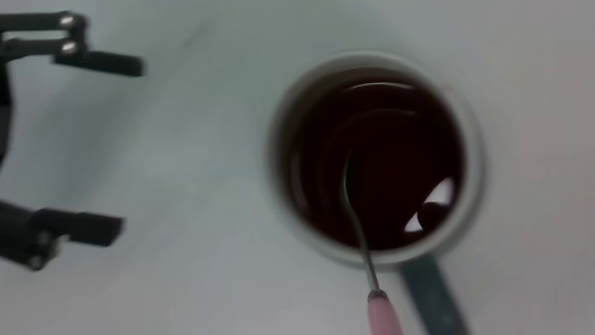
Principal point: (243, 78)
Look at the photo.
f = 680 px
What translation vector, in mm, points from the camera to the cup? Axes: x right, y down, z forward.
84, 95, 314
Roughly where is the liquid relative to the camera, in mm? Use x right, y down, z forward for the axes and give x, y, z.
65, 21, 330
